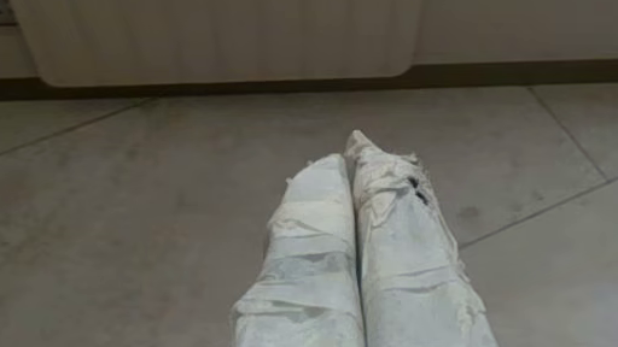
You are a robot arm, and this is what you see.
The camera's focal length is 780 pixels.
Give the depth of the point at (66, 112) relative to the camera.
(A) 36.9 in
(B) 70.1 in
A
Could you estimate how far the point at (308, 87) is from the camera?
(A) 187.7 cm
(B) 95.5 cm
B
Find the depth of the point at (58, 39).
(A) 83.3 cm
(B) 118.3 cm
A
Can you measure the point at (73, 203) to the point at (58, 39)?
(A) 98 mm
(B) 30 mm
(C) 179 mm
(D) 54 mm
C
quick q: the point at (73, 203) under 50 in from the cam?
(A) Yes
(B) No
A
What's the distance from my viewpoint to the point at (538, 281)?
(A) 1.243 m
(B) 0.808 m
B
